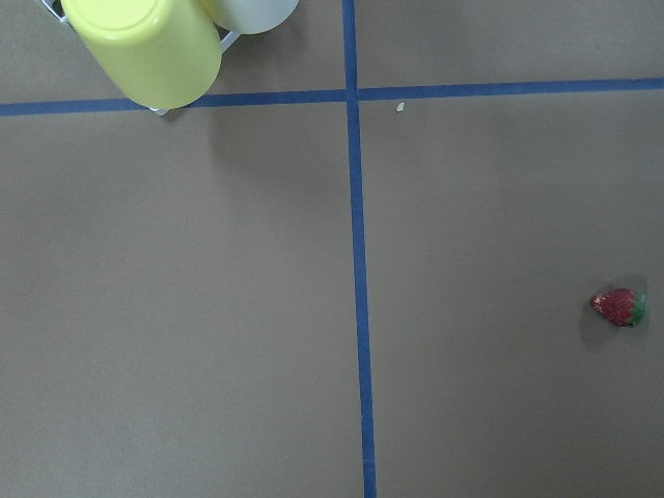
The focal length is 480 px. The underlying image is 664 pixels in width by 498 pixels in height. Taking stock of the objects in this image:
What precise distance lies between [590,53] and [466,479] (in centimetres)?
36.8

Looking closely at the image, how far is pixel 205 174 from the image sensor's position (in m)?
0.40

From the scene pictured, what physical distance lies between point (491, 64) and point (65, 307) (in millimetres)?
402

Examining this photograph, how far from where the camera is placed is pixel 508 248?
398mm

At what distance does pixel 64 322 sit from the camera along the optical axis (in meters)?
0.39

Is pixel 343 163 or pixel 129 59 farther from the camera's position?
pixel 343 163

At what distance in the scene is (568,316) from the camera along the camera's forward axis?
0.40m

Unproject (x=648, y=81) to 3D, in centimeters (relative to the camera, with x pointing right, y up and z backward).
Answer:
(26.3, 14.2, -39.9)

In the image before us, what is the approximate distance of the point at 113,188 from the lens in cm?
39.3

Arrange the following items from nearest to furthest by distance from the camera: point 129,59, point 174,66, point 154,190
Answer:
point 129,59 → point 174,66 → point 154,190

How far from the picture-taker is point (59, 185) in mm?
393

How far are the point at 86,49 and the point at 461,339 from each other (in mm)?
388

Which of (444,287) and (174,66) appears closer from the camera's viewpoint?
(174,66)

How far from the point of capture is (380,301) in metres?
0.40

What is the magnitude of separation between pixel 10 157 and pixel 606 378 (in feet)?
1.72

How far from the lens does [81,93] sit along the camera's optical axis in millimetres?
392

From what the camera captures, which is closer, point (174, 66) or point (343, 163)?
point (174, 66)

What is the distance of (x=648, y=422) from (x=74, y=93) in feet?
1.80

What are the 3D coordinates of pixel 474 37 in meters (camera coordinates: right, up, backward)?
(0.117, 0.176, -0.397)

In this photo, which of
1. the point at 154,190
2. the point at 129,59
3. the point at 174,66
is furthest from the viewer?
the point at 154,190

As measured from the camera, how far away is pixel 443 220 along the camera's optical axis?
0.40m

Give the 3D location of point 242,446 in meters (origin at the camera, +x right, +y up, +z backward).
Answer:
(-0.074, -0.160, -0.397)

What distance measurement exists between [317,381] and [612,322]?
0.25m
